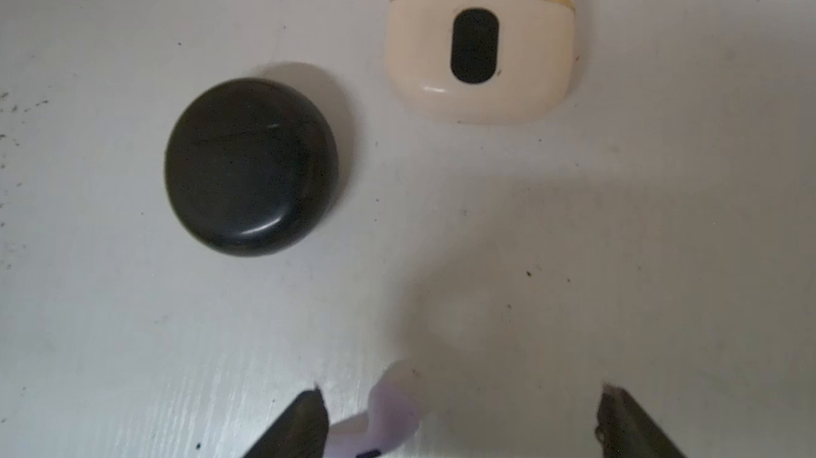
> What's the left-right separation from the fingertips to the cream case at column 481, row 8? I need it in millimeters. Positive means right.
+7
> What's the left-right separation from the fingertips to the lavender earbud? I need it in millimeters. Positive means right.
-29
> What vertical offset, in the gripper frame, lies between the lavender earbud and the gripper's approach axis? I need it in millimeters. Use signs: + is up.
-31
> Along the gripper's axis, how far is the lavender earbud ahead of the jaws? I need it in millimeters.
13
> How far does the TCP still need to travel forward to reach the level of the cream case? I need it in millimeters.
54
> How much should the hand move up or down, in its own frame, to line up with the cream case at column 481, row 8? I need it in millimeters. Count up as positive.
+76
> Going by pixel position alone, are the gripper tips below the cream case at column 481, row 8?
yes
